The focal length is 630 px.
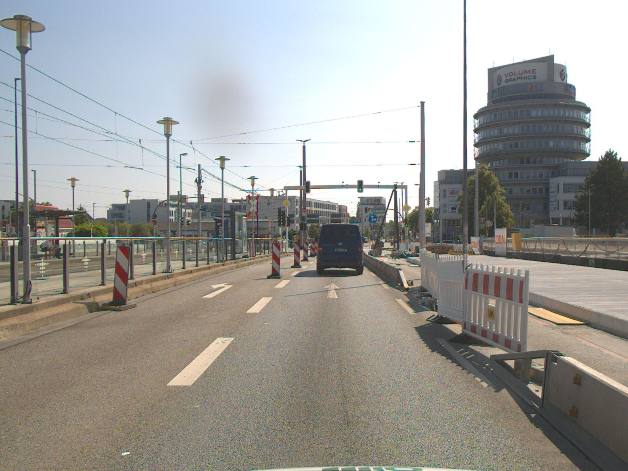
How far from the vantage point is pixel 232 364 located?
24.5 ft

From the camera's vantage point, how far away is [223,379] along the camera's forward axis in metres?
6.68

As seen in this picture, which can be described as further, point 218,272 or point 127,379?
point 218,272

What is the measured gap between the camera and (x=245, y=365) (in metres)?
7.36

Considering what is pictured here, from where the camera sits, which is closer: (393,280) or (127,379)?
(127,379)

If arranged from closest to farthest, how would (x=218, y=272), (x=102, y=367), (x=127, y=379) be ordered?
(x=127, y=379) < (x=102, y=367) < (x=218, y=272)

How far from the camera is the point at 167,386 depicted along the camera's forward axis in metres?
6.39

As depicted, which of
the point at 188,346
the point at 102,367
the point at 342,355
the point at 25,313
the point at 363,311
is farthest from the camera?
the point at 363,311

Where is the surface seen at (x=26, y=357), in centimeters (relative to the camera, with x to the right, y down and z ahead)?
(-350, 142, 787)

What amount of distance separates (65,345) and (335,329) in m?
4.05

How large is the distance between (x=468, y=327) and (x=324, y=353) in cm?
232

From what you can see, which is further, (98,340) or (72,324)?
(72,324)

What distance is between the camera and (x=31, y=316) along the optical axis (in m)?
10.2

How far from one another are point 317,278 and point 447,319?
37.8 feet

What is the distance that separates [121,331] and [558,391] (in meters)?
6.91

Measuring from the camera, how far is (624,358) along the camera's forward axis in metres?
7.90

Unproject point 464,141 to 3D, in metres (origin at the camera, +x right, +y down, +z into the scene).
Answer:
(6.29, -3.78, 26.29)

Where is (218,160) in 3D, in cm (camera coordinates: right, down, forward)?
(-429, -323, 2875)

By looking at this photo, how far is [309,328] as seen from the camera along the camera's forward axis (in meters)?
10.2

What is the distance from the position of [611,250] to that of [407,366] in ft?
65.5

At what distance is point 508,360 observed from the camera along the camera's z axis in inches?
293

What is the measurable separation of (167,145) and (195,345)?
11.9 m

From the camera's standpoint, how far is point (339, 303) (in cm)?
1416
